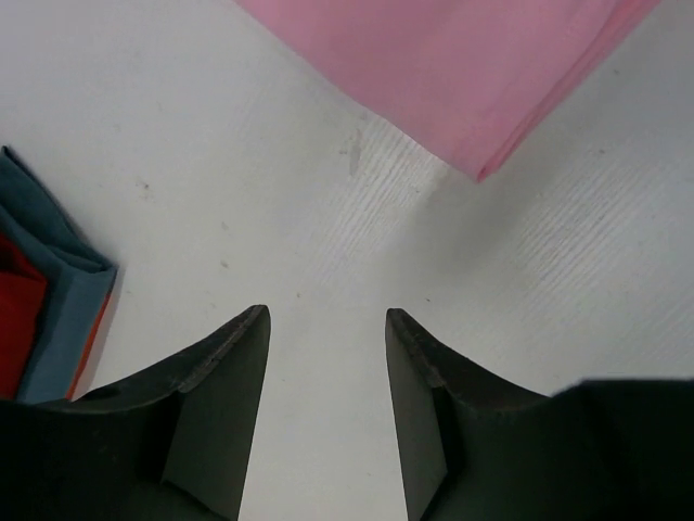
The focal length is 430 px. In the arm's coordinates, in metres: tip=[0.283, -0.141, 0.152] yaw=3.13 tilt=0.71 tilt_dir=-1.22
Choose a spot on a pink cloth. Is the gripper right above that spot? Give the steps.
Pink cloth: at (466, 75)
Where the gripper would land: (397, 247)
Error right in the image: about 0.038 m
Error up in the image: about 0.101 m
Image right, in the arm's axes = (cos(yaw), sin(yaw)) = (cos(3.13), sin(3.13)) = (-1.000, 0.012)
Image up, in the arm's axes = (-sin(yaw), cos(yaw)) = (-0.012, -1.000)
Move = error right * image right + error up * image up = 0.038 * (-1.000, 0.012) + 0.101 * (-0.012, -1.000) = (-0.039, -0.101) m
New position = tip + move = (0.283, -0.141) + (-0.039, -0.101) = (0.244, -0.242) m
Distance to move = sqrt((-0.039)^2 + (-0.101)^2) = 0.108 m
Lined up (within 0.02 m)? 0.108 >= 0.02, so no
